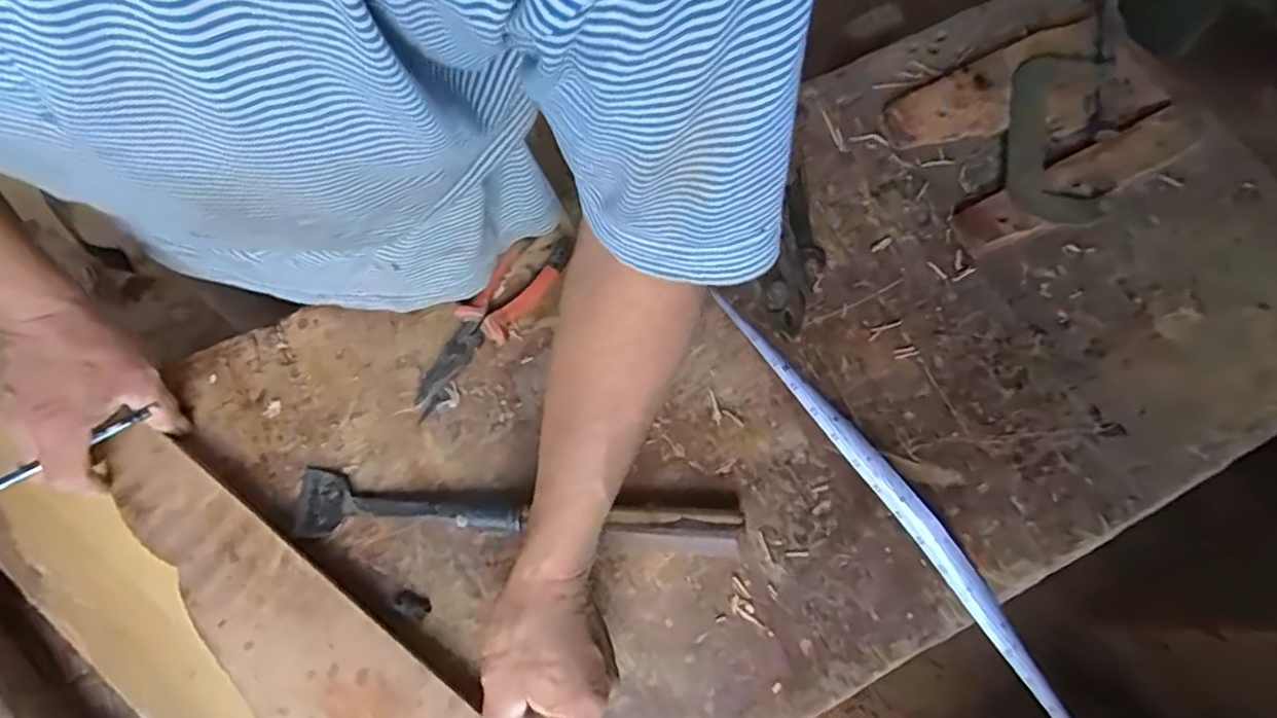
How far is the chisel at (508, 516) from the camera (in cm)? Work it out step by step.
Opposite edges: (296, 502), (738, 547)
Actual span ≈ 33.7 cm
Span in the image = √((738 − 296)² + (547 − 502)²) = 444 px
Focal length ≈ 680 px
Depth = focal length × actual span / span in the image = 680 × 33.7 / 444 = 51.6 cm
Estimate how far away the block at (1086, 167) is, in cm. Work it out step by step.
Opposite edges: (959, 242), (1190, 124)
Actual span ≈ 23.9 cm
Span in the image = √((1190 − 959)² + (242 − 124)²) = 259 px
Depth = focal length × actual span / span in the image = 680 × 23.9 / 259 = 62.7 cm
